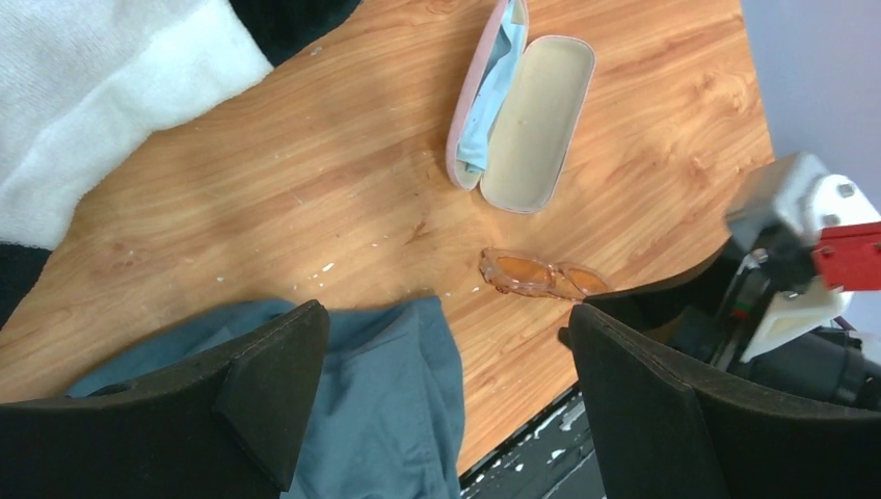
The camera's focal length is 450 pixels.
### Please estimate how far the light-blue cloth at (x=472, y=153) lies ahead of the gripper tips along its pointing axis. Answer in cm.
The light-blue cloth at (x=472, y=153) is 19.6 cm ahead.

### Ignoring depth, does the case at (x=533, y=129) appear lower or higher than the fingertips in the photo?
The case at (x=533, y=129) is higher in the photo.

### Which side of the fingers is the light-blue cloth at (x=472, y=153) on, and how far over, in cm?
Something like 1.5 cm right.

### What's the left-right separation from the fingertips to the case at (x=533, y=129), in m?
0.071 m right, roughly.

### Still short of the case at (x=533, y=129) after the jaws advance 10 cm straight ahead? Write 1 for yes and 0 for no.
1

